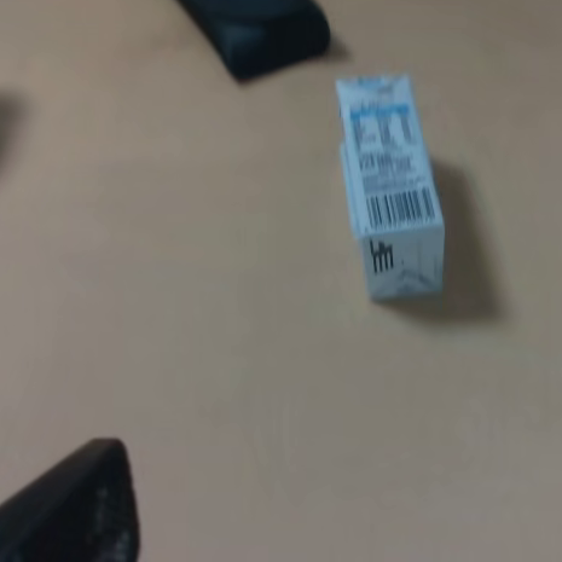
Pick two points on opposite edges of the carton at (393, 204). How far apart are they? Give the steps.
Real size ≈ 12.4 cm
Edge pixels: (373, 78), (409, 296)
Size in the image = √((409 − 373)² + (296 − 78)²) = 221 px
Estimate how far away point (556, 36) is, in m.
0.539
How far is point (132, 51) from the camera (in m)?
0.531
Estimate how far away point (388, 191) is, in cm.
36.9
